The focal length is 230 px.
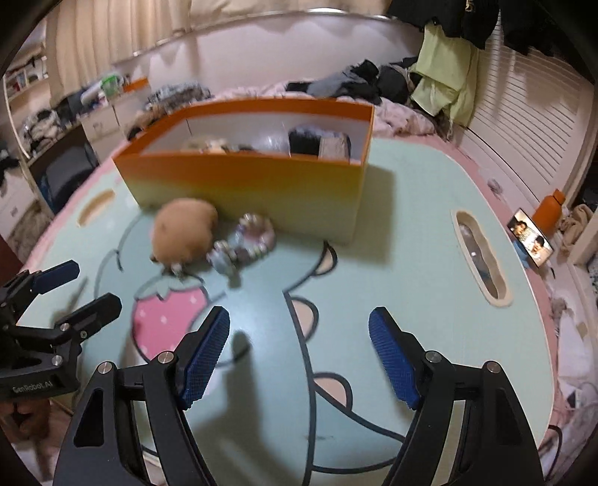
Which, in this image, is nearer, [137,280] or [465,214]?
[137,280]

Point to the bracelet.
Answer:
(250, 236)

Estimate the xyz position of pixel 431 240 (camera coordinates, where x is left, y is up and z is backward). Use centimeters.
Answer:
(-10.8, 0.8, -16.2)

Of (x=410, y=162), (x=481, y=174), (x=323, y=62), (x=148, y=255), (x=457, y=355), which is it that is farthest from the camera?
(x=323, y=62)

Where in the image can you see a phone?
[531, 237]

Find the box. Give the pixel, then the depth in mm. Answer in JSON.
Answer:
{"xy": [262, 187], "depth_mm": 142}

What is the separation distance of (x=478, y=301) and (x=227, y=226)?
0.20 m

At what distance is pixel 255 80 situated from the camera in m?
1.12

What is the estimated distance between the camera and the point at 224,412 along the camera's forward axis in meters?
0.10

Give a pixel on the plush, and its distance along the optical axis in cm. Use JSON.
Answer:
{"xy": [185, 232], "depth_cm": 14.7}

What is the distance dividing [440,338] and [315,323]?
0.263ft

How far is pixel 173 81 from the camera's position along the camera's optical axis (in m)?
1.09

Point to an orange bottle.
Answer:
(548, 215)

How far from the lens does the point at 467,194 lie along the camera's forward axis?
19.6cm

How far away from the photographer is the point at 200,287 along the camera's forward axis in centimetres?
14.9

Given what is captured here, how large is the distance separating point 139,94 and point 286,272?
1731 mm

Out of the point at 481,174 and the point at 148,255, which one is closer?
the point at 148,255

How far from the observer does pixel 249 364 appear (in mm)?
116

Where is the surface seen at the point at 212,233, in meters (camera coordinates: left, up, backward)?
(0.061, 0.012, -0.161)

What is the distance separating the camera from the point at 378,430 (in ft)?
0.29

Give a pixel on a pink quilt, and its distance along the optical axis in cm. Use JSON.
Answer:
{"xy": [396, 112], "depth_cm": 75.8}

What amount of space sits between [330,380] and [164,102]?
159.6 centimetres

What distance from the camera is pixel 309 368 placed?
114mm
